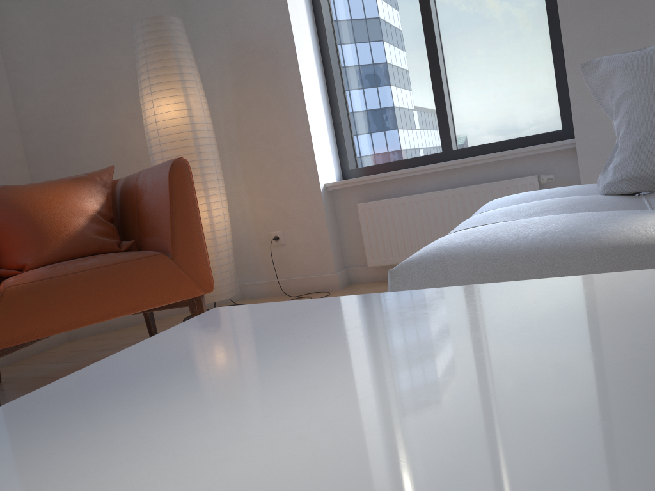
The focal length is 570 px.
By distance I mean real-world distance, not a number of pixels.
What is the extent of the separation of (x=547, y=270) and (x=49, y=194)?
1.97m

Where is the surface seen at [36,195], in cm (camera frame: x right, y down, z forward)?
(-115, -20, 223)

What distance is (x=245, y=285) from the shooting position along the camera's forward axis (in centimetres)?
342

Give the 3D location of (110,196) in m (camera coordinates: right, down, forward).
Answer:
(-0.95, -0.21, 2.49)

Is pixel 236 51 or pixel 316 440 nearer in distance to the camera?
pixel 316 440

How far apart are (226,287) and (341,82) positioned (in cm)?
144

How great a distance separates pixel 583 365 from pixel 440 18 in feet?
10.3

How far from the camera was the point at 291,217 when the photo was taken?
10.6 feet

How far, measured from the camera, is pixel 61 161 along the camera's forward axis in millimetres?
3084

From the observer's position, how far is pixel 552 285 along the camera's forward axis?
59 centimetres

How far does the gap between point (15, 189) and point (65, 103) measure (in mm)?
1023

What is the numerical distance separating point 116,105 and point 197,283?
152cm

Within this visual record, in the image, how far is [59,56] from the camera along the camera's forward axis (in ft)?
10.0

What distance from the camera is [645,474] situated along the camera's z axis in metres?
0.24

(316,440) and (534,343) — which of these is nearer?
(316,440)

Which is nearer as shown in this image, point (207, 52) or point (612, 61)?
point (612, 61)

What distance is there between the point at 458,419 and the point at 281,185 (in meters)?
2.96

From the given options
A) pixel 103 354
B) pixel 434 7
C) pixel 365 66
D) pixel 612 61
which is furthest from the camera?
pixel 365 66

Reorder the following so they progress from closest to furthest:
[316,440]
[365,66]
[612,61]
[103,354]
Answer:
[316,440], [612,61], [103,354], [365,66]

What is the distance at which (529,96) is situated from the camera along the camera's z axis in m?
3.06

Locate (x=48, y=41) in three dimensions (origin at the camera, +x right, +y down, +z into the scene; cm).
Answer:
(-150, -109, 304)

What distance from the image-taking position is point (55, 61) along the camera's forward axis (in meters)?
3.06

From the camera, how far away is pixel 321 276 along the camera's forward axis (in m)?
3.21
